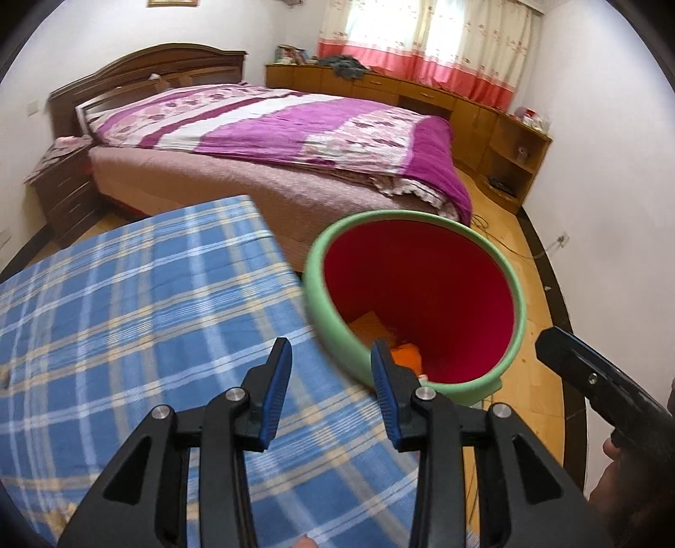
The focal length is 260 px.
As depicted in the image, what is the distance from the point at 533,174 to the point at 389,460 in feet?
7.76

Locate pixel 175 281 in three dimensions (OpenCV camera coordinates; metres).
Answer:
(-0.170, 0.003, 0.240)

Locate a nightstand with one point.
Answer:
[63,190]

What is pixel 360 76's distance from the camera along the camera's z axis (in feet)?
7.19

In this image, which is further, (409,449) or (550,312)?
(550,312)

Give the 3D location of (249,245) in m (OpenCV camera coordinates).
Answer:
(-0.101, -0.039, 0.295)

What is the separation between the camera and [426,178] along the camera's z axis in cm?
57.1

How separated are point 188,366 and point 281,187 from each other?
0.57 m

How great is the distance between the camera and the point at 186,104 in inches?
50.19

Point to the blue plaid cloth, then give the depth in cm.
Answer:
(148,304), 21.4 cm

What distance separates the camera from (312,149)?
2.169 feet

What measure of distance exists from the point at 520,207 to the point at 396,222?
87.48 inches

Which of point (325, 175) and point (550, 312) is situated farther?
point (550, 312)

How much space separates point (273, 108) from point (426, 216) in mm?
1299

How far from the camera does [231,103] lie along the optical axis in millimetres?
1311

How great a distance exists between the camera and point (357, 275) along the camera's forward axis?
0.37 meters

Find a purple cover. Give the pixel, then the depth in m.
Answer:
(274,139), 0.698 m

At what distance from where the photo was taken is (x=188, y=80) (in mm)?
1474

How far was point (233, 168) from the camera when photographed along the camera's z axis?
0.69 metres

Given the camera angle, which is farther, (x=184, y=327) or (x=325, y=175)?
(x=325, y=175)
